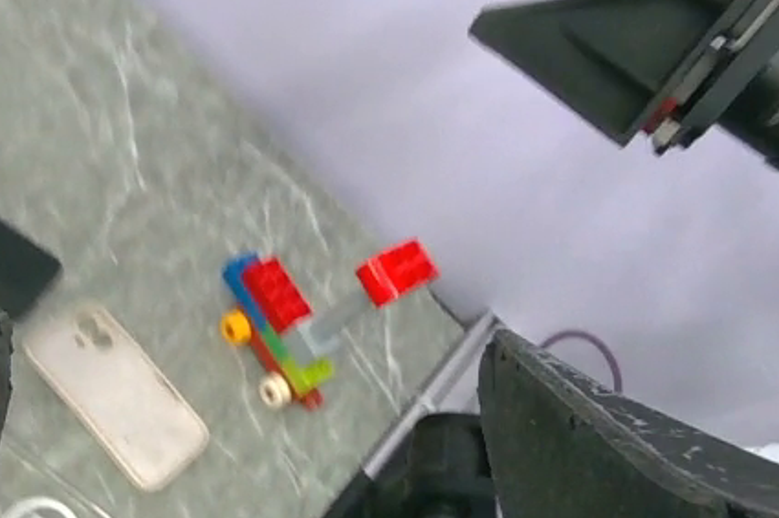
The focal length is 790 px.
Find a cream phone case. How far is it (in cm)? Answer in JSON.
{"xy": [88, 357], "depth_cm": 62.8}
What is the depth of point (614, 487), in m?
0.090
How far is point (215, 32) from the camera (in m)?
0.903
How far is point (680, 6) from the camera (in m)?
0.292
